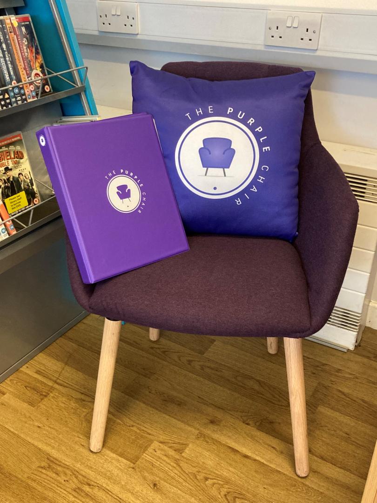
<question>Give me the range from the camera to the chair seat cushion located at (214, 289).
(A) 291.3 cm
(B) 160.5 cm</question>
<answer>B</answer>
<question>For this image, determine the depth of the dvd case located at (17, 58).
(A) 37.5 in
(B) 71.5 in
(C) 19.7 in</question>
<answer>B</answer>
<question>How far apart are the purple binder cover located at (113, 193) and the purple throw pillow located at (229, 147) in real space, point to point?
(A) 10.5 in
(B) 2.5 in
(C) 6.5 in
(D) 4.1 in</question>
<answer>A</answer>
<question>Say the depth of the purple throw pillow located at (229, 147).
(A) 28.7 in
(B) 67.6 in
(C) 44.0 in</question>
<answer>B</answer>
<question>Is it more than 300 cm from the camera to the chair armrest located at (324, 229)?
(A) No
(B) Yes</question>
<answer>A</answer>
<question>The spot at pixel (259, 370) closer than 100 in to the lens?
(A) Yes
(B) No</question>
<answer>A</answer>
